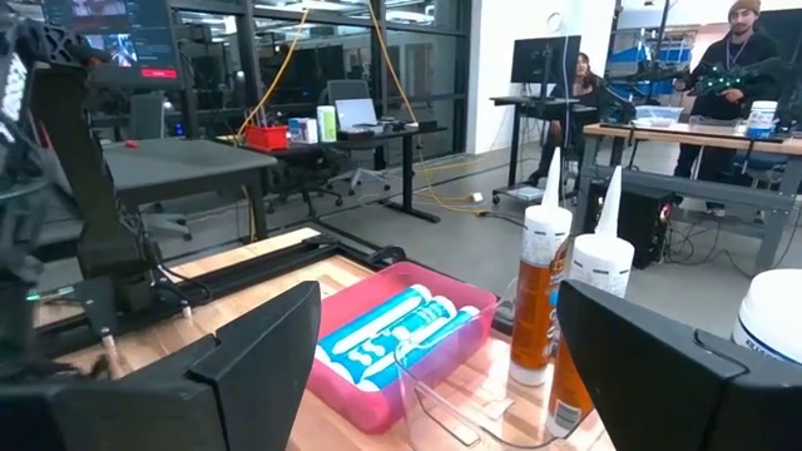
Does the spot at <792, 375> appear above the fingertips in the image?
no

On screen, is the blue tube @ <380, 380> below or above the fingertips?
below

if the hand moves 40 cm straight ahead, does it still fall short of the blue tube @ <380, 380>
no

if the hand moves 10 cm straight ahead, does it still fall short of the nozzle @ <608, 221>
yes

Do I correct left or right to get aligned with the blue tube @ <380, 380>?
left

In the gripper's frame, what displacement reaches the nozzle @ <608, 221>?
right by 0.165 m / down by 0.065 m / forward by 0.238 m

